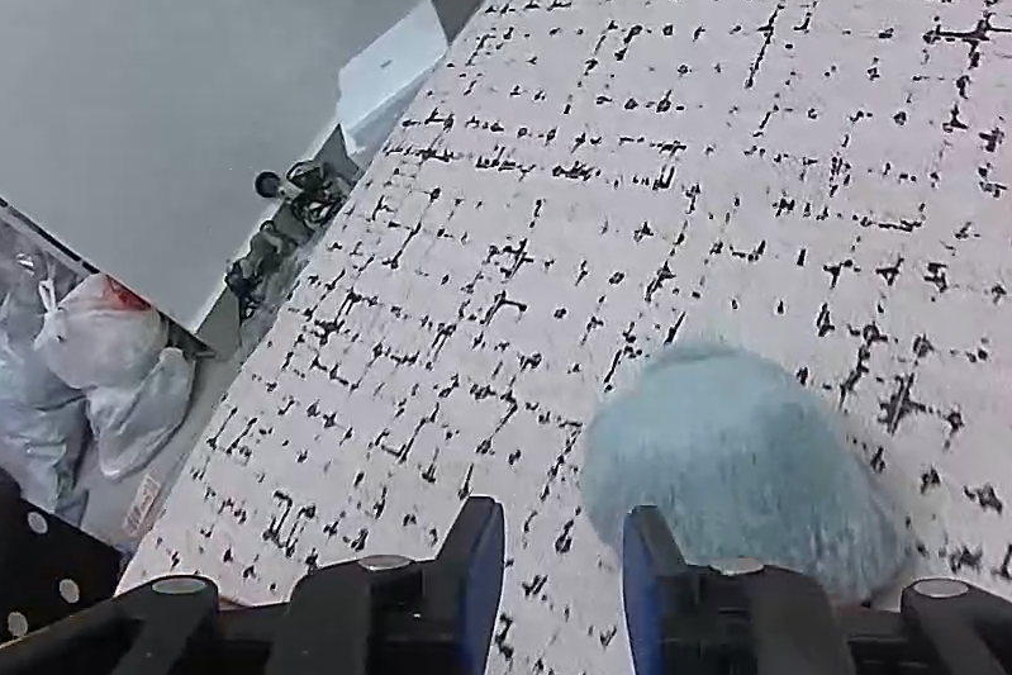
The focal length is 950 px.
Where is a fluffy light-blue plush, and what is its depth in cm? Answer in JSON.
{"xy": [714, 435], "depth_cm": 23.7}
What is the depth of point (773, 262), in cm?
34.4
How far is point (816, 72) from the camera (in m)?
0.373
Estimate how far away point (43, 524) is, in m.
1.216
